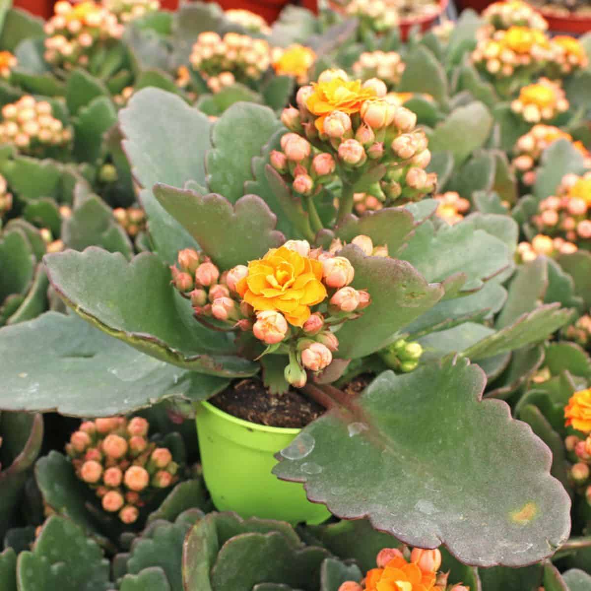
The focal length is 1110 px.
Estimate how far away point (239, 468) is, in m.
0.475
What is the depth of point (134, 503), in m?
0.527
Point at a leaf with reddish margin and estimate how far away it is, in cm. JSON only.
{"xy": [436, 468], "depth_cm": 41.5}
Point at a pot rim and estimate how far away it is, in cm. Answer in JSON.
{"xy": [248, 422], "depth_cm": 45.3}
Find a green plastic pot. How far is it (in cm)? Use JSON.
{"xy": [249, 469], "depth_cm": 47.2}
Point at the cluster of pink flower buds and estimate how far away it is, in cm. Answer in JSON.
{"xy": [121, 464], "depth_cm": 52.7}
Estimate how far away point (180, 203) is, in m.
0.419
